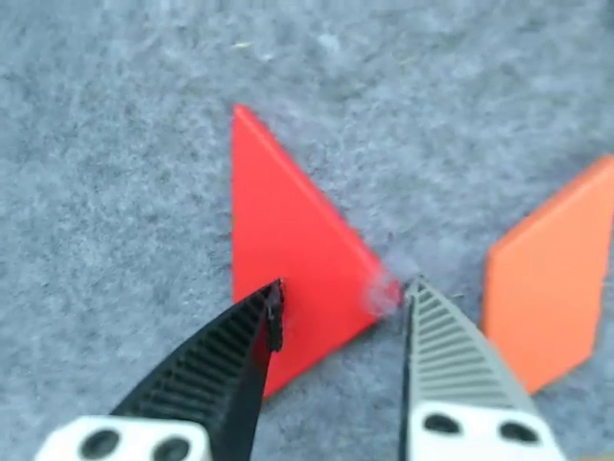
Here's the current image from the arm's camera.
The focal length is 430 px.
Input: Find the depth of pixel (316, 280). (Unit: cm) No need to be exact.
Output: 14
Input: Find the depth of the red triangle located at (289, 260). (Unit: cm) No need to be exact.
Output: 14
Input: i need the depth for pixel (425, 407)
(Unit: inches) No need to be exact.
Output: 3
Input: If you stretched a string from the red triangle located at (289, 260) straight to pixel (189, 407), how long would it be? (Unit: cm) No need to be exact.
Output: 6
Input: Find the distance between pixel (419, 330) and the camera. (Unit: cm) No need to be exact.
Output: 10
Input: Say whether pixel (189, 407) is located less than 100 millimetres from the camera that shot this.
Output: Yes
